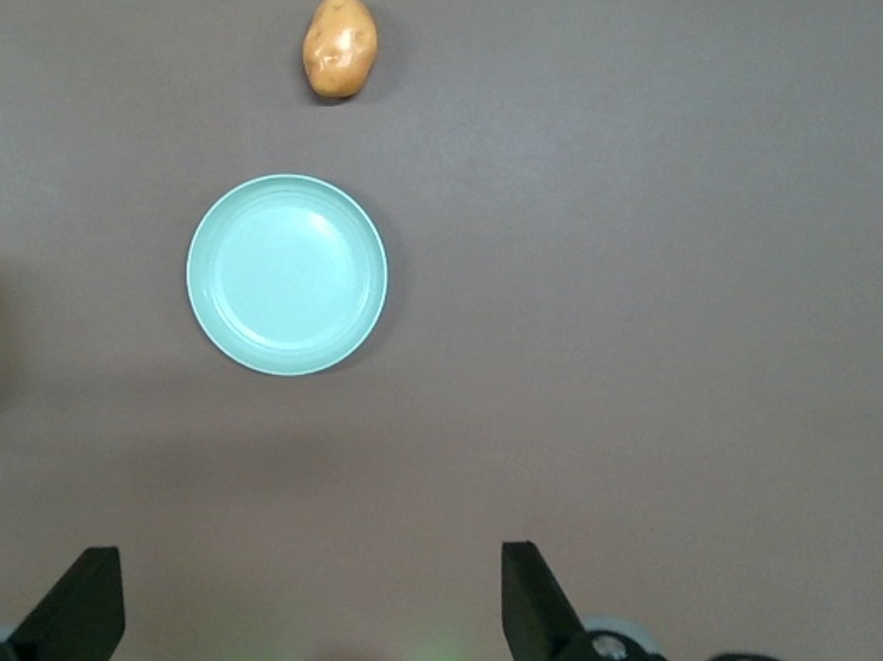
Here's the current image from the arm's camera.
- Estimate the potato's real width, not how big it looks in the image.
- 66 millimeters
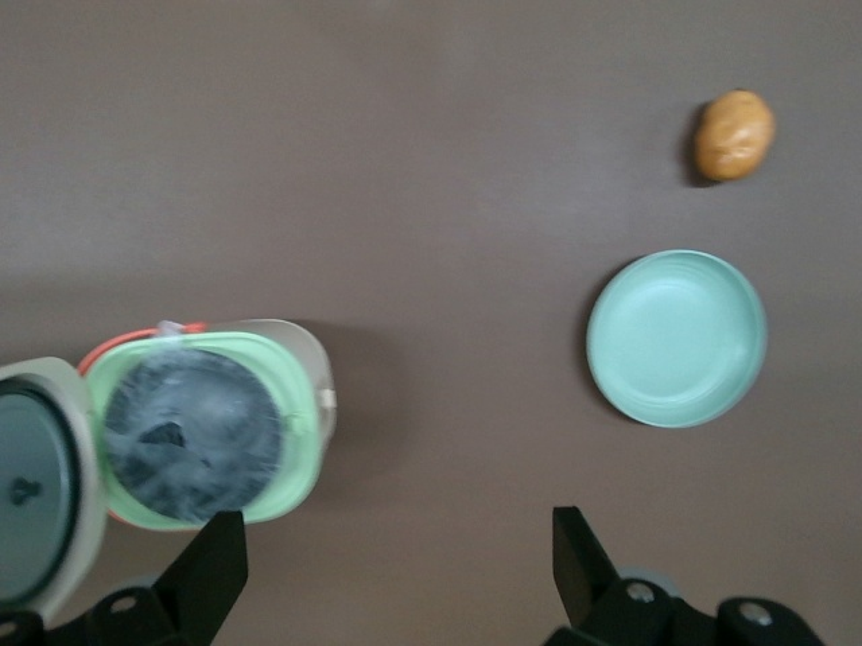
- Estimate the pale green plate's real width, not how big it looks in the image.
- 201 millimeters
